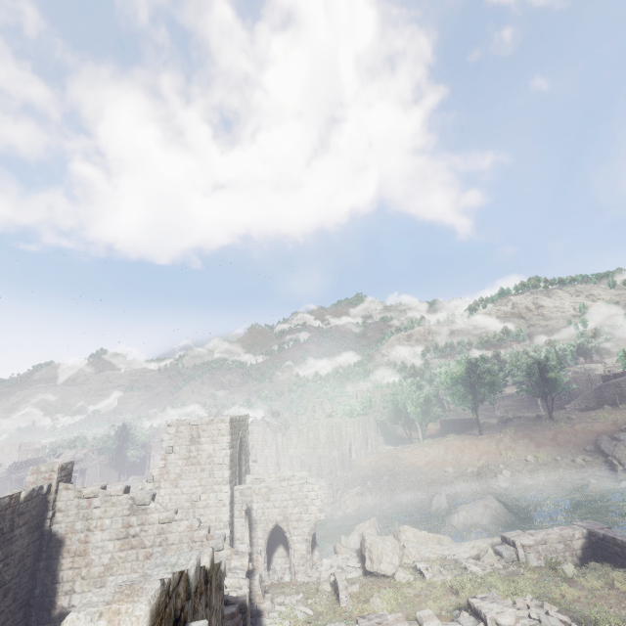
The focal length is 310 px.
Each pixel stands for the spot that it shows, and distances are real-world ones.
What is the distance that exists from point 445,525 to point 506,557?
1429 centimetres

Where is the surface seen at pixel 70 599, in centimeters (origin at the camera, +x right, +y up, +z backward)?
(-1088, -1286, -1407)

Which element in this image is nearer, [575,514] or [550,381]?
[575,514]

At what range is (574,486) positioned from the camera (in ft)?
115

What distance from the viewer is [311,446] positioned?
47500 millimetres

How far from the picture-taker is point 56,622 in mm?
13773

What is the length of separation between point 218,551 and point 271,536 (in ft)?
30.3

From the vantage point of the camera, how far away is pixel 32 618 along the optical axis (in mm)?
13508

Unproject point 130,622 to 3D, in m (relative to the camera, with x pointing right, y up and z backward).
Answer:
(-1.74, -2.95, -2.98)

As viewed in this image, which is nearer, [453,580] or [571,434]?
[453,580]

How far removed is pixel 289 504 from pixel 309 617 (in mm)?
6439

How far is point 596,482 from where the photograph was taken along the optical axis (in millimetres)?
34469

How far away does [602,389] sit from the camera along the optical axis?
167ft

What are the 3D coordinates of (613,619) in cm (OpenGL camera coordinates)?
(1119, -1141, -1165)

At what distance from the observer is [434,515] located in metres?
32.8

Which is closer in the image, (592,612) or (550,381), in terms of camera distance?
(592,612)

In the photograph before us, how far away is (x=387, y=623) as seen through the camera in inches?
457

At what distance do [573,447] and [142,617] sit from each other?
54.0m

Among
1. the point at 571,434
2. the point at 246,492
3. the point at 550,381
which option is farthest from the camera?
the point at 550,381

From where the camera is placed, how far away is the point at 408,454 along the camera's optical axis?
47.6 metres

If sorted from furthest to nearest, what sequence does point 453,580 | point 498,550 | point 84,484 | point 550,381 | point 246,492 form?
point 84,484 → point 550,381 → point 246,492 → point 498,550 → point 453,580

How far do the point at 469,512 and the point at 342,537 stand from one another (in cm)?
1328

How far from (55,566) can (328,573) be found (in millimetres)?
14144
